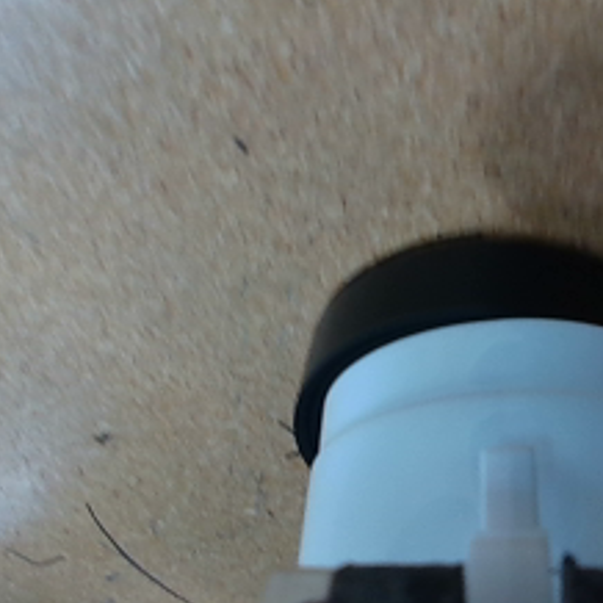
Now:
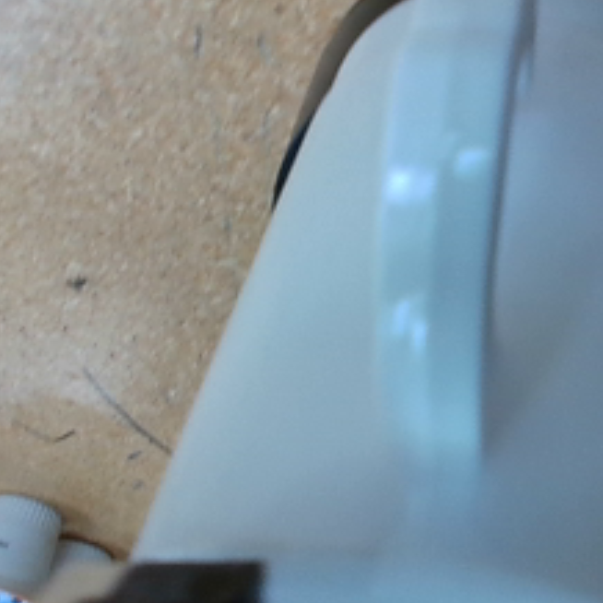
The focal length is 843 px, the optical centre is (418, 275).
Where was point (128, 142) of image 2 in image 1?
[175, 344]
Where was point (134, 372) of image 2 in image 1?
[131, 506]
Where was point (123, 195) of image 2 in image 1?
[160, 377]
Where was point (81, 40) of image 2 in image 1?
[158, 280]
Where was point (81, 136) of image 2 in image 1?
[139, 338]
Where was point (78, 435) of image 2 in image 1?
[65, 560]
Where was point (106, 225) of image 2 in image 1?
[140, 397]
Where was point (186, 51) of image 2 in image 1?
[234, 292]
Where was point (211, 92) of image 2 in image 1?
[246, 317]
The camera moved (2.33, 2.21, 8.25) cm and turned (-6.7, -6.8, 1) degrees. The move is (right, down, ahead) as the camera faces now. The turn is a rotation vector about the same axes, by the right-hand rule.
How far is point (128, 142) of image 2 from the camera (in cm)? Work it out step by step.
In image 1: (175, 344)
Lens distortion: small
Without the rotation = (175, 344) rotated by (6.7, 6.8, -1) degrees = (281, 248)
Parallax in x = 281 - 128 = 153 px
Pixels from centre = 281 - 418 = -137 px
Depth = (focal length * move right - pixels from centre * move ahead) / parallax = (843 * 2.33 - (-137) * 8.25) / 153 = (1964.19 - (-1130.25)) / 153 = 3094.44 / 153 = 20.2 cm
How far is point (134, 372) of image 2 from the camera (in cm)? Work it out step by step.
In image 1: (131, 506)
Lens distortion: small
Without the rotation = (131, 506) rotated by (6.7, 6.8, -1) degrees = (247, 401)
Parallax in x = 247 - 134 = 113 px
Pixels from centre = 247 - 418 = -171 px
Depth = (focal length * move right - pixels from centre * move ahead) / parallax = (843 * 2.33 - (-171) * 8.25) / 113 = (1964.19 - (-1410.75)) / 113 = 3374.94 / 113 = 29.9 cm
